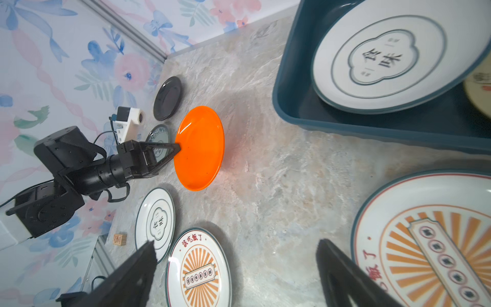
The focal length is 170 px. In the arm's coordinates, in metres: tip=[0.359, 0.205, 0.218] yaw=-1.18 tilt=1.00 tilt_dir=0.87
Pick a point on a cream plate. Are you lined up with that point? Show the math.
Cream plate: pixel (422, 232)
Where the gripper would land if lowered vertically: (311, 234)
Error right in the image: about 0.114 m
Error up in the image: about 0.005 m
Image right, in the arm's axes = (cos(yaw), sin(yaw)) = (cos(-1.18), sin(-1.18)) = (0.381, -0.925)
Image up, in the arm's axes = (-sin(yaw), cos(yaw)) = (0.925, 0.381)
Move = error right * image right + error up * image up = 0.114 * (0.381, -0.925) + 0.005 * (0.925, 0.381) = (0.048, -0.104) m
New position = tip + move = (0.359, 0.205) + (0.048, -0.104) = (0.407, 0.101) m
Distance to move = sqrt(0.048^2 + (-0.104)^2) = 0.115 m
Lined up (within 0.02 m)? 0.115 >= 0.02, so no
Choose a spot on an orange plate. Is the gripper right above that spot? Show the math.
Orange plate: pixel (200, 138)
Where the gripper would land if lowered vertically: (311, 234)
Error right in the image: about -0.168 m
Error up in the image: about 0.167 m
Image right, in the arm's axes = (cos(yaw), sin(yaw)) = (cos(-1.18), sin(-1.18)) = (0.381, -0.925)
Image up, in the arm's axes = (-sin(yaw), cos(yaw)) = (0.925, 0.381)
Move = error right * image right + error up * image up = -0.168 * (0.381, -0.925) + 0.167 * (0.925, 0.381) = (0.090, 0.219) m
New position = tip + move = (0.359, 0.205) + (0.090, 0.219) = (0.449, 0.424) m
Distance to move = sqrt(0.090^2 + 0.219^2) = 0.237 m
Lined up (within 0.02 m)? 0.237 >= 0.02, so no
